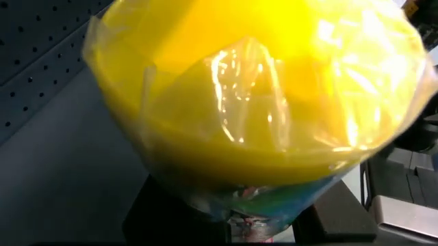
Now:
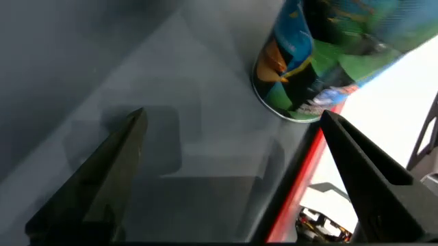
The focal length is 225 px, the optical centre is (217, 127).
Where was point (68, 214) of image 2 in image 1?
on the gripper
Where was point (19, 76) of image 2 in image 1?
out of view
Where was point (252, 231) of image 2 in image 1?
out of view
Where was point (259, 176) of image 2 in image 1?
out of view
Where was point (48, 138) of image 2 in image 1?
out of view
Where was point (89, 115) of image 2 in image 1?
out of view
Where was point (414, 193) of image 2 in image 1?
on the gripper
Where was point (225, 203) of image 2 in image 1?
out of view
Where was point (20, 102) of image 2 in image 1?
out of view
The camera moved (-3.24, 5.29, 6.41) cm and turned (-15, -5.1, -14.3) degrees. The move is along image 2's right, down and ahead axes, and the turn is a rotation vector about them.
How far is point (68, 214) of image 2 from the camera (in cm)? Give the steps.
Match in image 1: it moves with the camera, so can't triangulate
Estimated depth ~ 6.8 cm
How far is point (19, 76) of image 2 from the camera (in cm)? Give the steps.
Match in image 1: out of view, so can't triangulate
Estimated depth ~ 15.8 cm
